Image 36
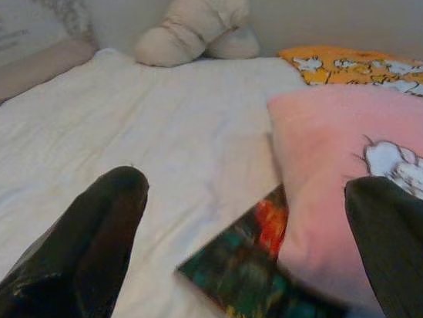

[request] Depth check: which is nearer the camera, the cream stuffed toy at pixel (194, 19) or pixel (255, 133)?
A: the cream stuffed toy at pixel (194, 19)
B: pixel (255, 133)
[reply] B
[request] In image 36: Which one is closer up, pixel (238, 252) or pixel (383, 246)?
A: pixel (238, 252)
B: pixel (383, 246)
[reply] B
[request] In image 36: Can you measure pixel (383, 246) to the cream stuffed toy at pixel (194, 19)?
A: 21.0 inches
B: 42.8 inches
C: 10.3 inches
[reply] B
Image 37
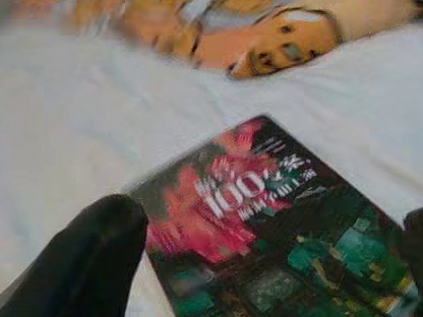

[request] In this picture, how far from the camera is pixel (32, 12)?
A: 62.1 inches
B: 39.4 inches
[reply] B
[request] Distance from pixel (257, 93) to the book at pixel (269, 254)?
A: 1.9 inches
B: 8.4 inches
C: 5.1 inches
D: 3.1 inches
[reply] B
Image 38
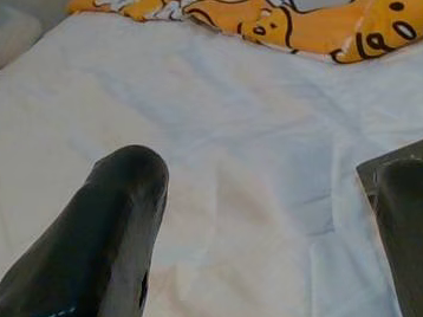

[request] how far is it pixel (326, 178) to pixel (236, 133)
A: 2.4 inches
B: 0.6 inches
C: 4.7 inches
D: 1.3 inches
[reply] C
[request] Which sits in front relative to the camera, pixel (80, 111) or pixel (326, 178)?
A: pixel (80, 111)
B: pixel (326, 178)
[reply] B
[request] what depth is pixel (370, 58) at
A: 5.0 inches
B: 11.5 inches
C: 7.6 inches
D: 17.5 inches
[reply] D
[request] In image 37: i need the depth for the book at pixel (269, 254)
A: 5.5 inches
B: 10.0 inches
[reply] B
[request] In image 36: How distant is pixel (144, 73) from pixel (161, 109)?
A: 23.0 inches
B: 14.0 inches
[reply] B
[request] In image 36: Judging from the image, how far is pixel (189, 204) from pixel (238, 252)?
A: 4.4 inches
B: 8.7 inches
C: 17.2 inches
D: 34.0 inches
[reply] A
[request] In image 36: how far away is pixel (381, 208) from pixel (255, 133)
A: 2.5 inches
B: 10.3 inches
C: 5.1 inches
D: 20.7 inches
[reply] D
